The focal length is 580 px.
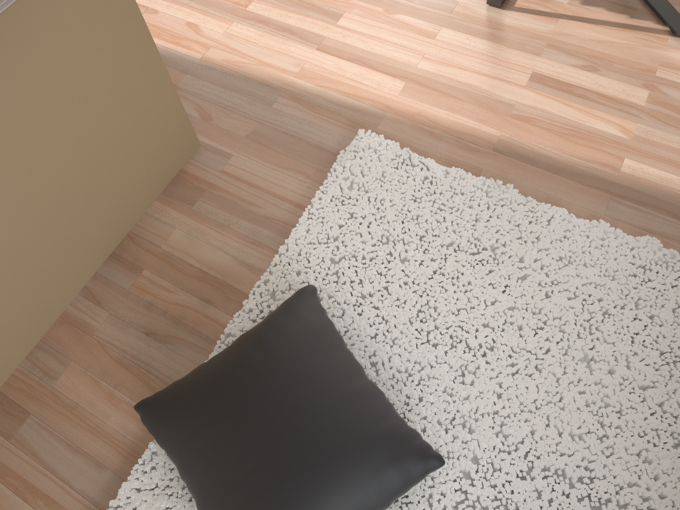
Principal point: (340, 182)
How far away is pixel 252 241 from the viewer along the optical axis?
6.38 feet

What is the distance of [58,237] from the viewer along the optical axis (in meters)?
1.71

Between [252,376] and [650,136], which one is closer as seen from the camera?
[252,376]

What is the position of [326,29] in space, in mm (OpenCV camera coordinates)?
(-58, -650, 2480)

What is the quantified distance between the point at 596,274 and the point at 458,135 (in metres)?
0.67

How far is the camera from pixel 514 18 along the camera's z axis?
243 centimetres

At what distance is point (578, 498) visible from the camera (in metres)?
1.44

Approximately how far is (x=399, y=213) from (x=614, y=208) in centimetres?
70

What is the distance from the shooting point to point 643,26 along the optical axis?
2.35 m

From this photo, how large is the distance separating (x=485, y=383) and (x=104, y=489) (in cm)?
107

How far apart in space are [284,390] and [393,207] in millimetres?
723

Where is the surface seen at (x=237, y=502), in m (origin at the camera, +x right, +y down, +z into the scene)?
(-0.24, 0.75, 1.36)

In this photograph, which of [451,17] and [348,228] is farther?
[451,17]

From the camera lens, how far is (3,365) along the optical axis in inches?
67.4

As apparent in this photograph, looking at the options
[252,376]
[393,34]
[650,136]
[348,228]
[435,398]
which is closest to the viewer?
[252,376]

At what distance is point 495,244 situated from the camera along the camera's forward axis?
183 cm

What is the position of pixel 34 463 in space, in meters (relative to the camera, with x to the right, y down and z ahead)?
(-0.84, 0.77, 1.61)

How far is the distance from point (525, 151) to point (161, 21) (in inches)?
65.1

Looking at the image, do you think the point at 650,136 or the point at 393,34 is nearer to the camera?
the point at 650,136

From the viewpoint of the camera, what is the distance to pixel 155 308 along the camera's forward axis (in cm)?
184

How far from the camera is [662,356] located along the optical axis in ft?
5.28

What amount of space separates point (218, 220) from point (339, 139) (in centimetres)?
53

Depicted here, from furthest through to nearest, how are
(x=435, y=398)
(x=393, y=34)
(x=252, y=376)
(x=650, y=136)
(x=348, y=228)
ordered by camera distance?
(x=393, y=34) > (x=650, y=136) > (x=348, y=228) > (x=435, y=398) > (x=252, y=376)
